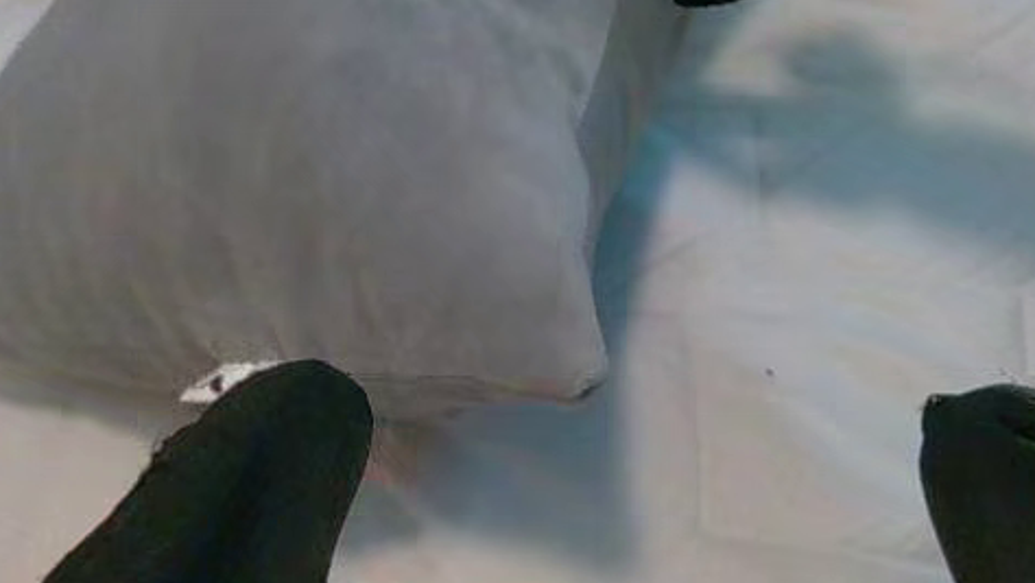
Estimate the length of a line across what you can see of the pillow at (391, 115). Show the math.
Actual size ≈ 18.0 cm
Edge pixels: (35, 26), (620, 172)
Size in the image = √((620 - 35)² + (172 - 26)²) = 603 px
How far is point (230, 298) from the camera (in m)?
0.226
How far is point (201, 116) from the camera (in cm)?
22.2
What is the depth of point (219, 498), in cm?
7.0
